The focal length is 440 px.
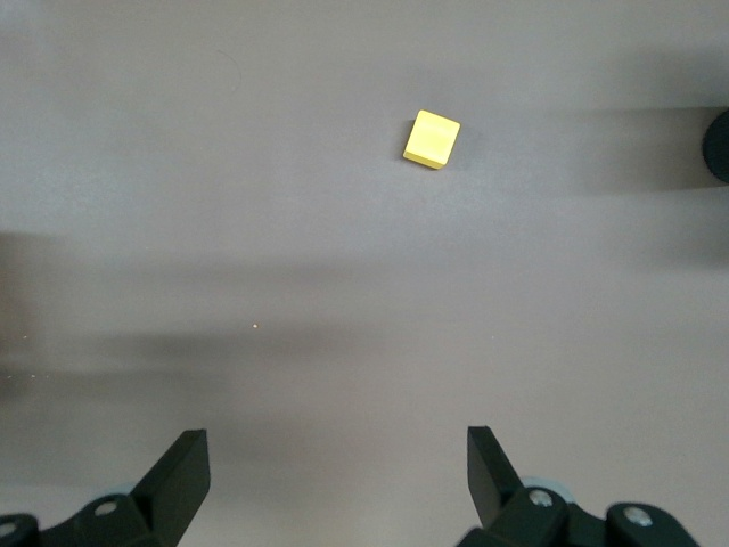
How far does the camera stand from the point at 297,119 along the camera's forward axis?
55.5cm

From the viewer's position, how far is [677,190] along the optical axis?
0.555 metres

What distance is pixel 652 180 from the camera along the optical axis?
0.554 metres

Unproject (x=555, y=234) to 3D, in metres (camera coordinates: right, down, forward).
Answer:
(0.242, -0.053, 0.565)

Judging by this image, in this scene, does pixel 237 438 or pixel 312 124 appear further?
pixel 237 438

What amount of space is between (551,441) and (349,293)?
0.343 metres

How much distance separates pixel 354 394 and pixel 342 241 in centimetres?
20.8

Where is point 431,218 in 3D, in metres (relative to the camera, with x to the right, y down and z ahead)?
(0.082, -0.073, 0.566)

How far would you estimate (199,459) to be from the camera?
14.9 cm

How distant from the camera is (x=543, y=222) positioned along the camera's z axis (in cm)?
56.4

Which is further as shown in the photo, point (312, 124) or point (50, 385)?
point (50, 385)

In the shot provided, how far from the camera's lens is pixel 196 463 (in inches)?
5.60

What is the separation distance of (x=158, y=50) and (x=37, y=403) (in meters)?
0.505

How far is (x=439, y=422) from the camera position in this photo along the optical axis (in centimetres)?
59.8

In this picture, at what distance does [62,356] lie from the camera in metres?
0.598

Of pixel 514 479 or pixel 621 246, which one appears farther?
pixel 621 246

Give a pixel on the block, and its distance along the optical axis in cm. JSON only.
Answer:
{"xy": [433, 140], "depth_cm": 50.8}

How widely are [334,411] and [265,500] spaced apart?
0.166 m
